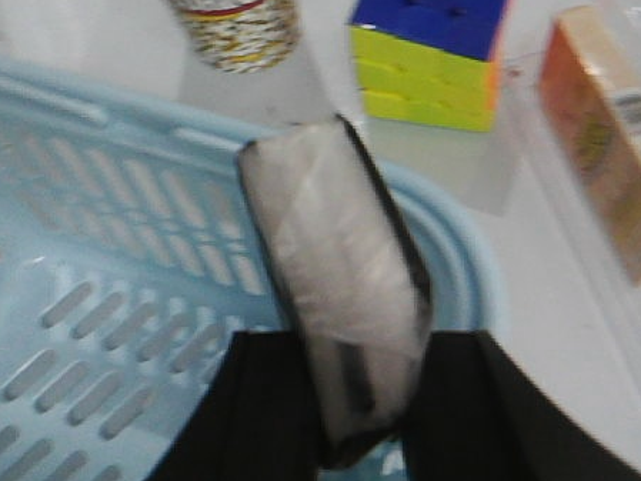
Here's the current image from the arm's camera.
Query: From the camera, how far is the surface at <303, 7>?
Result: Depth: 21.3in.
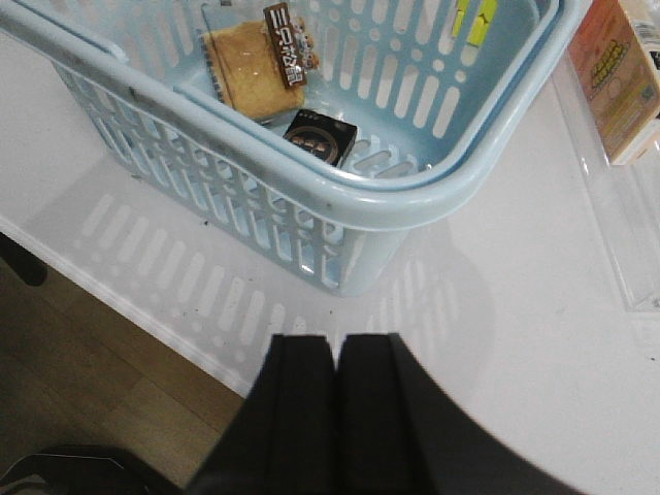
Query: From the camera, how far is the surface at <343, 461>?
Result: Depth: 3.0in.
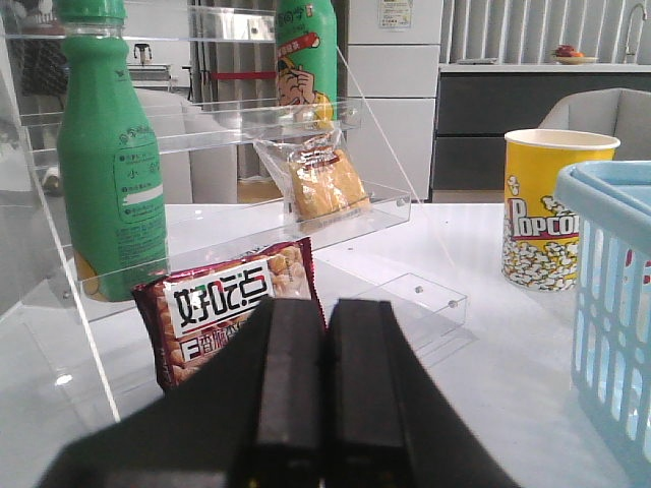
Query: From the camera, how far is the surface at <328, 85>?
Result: Depth: 20.9in.
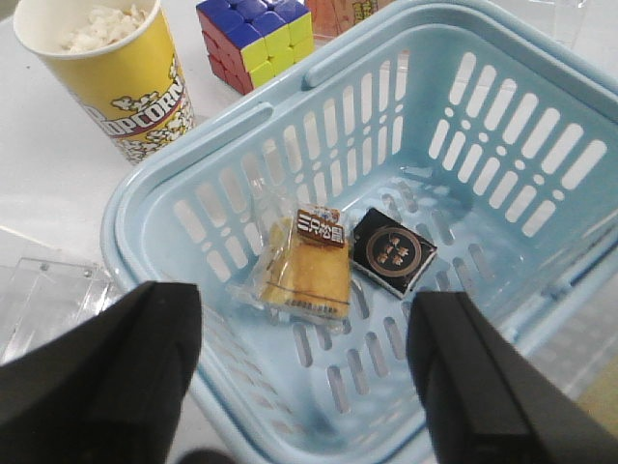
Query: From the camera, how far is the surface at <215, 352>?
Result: Depth: 10.1in.
